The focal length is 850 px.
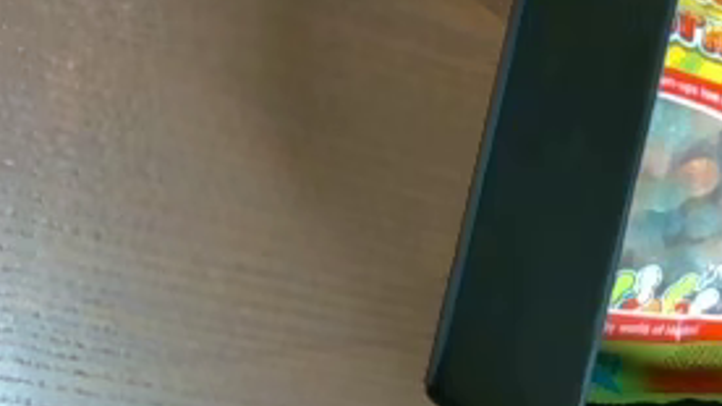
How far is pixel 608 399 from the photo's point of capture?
0.808 feet

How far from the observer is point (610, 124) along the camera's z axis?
197mm

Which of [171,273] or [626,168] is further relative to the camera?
[171,273]

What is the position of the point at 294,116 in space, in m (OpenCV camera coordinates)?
(-0.017, -0.024, 0.244)

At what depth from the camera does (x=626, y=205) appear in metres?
0.18

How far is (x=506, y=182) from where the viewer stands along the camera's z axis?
24.2 cm

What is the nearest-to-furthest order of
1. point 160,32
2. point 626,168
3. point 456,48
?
point 626,168, point 160,32, point 456,48

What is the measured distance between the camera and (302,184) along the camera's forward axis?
0.25m

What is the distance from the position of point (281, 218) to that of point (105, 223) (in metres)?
0.04

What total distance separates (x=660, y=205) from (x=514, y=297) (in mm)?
63

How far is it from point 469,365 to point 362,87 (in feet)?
0.28

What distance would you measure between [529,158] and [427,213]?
0.04 meters

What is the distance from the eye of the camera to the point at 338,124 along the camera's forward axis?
247 millimetres

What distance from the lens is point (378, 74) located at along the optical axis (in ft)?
0.81

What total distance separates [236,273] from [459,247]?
0.215 feet

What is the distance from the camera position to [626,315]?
0.25m

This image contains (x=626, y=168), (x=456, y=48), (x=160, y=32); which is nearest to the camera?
(x=626, y=168)

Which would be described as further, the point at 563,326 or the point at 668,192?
the point at 668,192

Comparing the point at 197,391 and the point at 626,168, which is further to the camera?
the point at 197,391

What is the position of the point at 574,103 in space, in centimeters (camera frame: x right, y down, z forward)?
(5.5, -2.6, 21.4)

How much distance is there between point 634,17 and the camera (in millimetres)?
196

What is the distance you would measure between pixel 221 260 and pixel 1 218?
2.12 inches

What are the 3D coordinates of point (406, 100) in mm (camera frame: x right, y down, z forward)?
(14, -30, 251)
